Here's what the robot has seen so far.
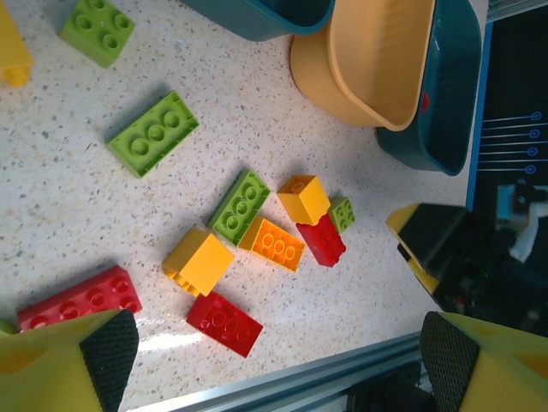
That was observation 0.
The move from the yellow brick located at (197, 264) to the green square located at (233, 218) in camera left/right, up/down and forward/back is 1 inch right, 1 inch up and 2 inches forward.
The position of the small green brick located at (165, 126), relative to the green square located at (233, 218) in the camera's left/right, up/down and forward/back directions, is 2 inches left, 3 inches up and 2 inches back.
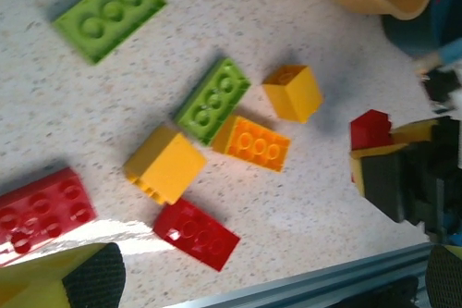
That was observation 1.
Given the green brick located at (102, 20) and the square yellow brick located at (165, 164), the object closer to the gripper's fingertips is the square yellow brick.
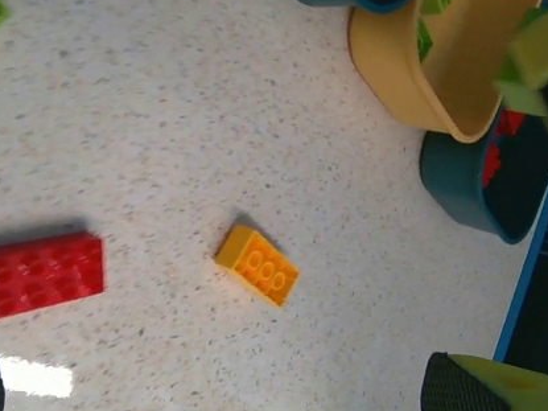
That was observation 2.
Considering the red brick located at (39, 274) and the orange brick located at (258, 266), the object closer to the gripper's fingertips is the red brick.
